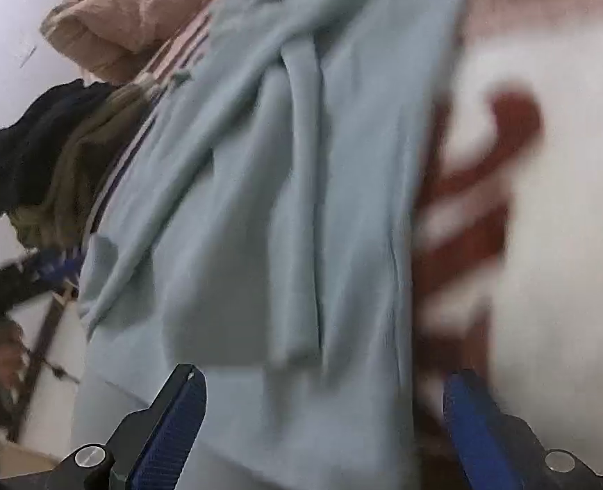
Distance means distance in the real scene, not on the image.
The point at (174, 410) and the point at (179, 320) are 7.1 cm apart.
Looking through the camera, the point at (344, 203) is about 16.7 cm away.
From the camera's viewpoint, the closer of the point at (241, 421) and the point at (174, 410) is the point at (174, 410).
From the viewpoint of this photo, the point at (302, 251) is 16.7 cm away.
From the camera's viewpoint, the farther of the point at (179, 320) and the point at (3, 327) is the point at (3, 327).
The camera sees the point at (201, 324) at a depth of 16.6 cm.
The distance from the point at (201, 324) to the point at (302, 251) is 5.0 cm.
